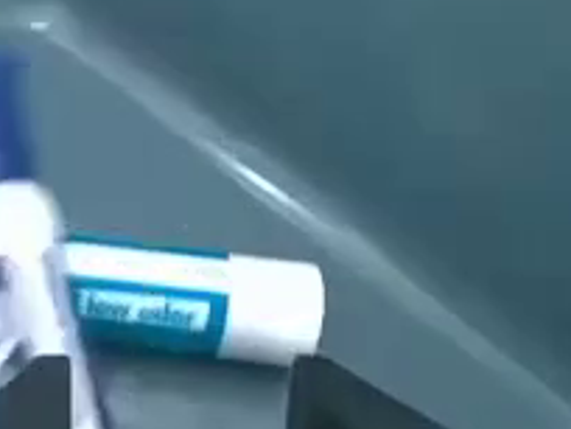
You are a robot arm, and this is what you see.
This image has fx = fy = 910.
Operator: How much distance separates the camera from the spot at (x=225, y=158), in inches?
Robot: 7.7 inches.
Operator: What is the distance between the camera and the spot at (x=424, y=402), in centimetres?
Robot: 17.7 centimetres.
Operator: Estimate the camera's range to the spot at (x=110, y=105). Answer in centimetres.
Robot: 19.6 centimetres.
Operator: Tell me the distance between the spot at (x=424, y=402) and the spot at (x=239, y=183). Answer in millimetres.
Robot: 57 millimetres.
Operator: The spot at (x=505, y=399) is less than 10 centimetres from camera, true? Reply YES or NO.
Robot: NO.
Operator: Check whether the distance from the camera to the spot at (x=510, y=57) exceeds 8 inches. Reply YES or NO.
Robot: NO.
